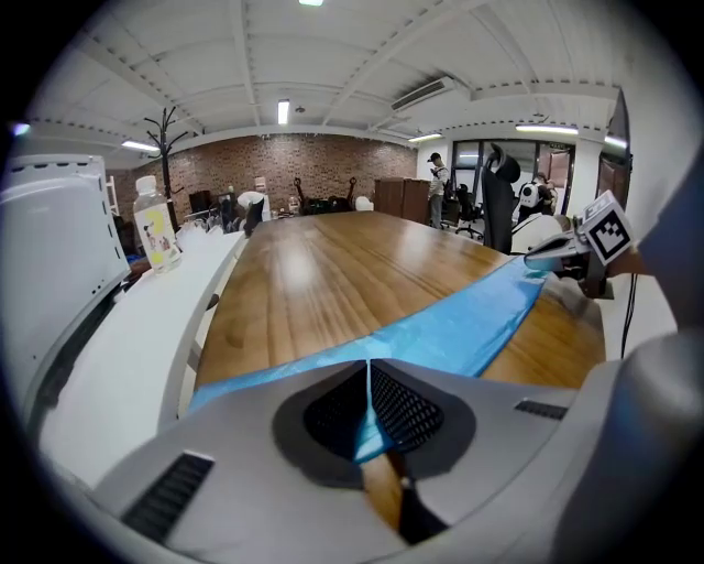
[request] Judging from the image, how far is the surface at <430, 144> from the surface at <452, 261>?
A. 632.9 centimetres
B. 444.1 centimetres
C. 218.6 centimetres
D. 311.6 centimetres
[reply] A
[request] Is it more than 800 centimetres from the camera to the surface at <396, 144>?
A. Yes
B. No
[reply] B
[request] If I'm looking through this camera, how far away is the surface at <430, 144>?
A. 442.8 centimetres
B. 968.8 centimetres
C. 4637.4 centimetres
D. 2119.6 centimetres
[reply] A
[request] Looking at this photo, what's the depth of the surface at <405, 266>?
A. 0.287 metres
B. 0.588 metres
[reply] A
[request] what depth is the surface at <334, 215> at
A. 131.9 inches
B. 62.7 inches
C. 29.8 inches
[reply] C
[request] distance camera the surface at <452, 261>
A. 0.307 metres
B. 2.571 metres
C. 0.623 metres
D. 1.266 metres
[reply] A
